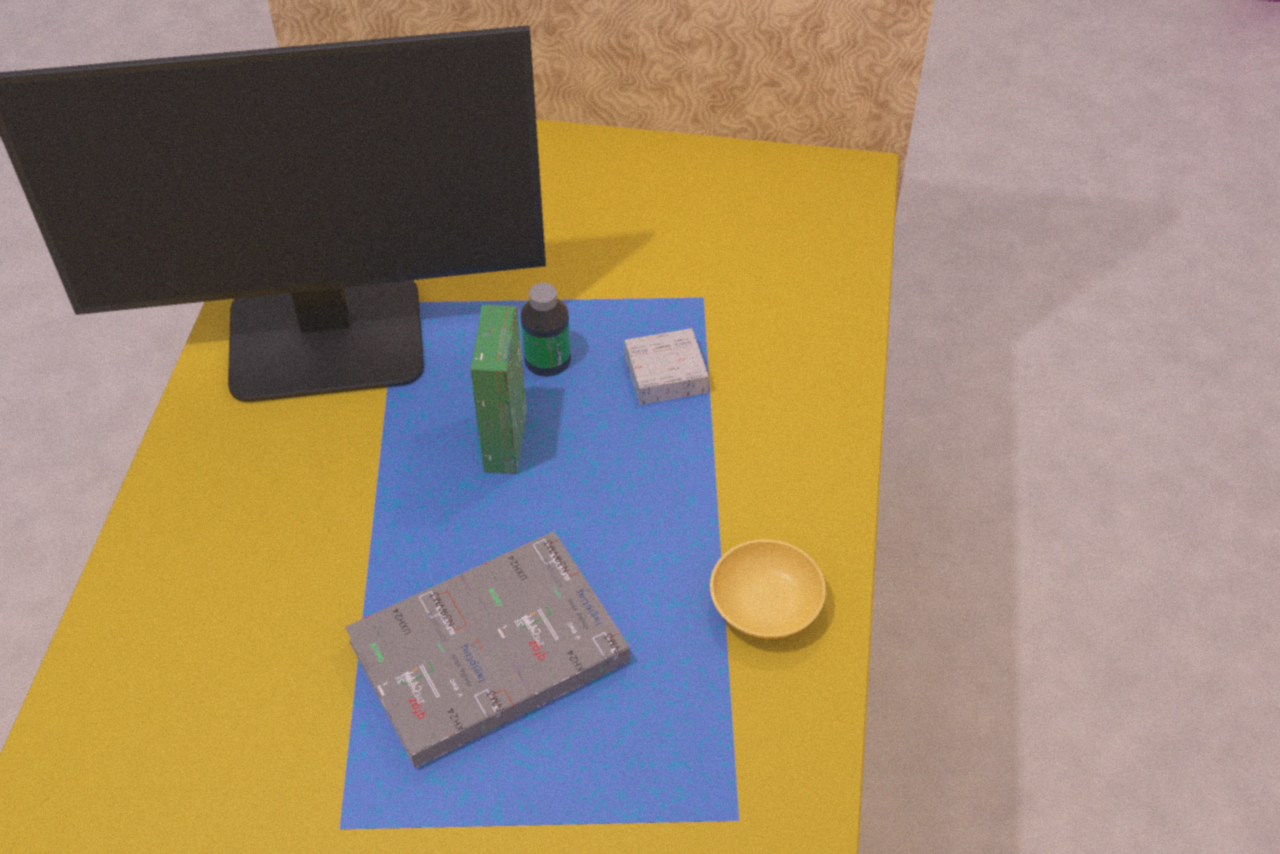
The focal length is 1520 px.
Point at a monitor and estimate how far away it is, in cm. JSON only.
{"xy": [287, 191], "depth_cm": 157.6}
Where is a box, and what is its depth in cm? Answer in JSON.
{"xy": [499, 388], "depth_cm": 152.6}
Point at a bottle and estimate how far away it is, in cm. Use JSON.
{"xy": [545, 332], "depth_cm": 166.7}
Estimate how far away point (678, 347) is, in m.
1.713
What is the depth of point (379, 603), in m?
1.533
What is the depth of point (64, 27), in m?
3.204
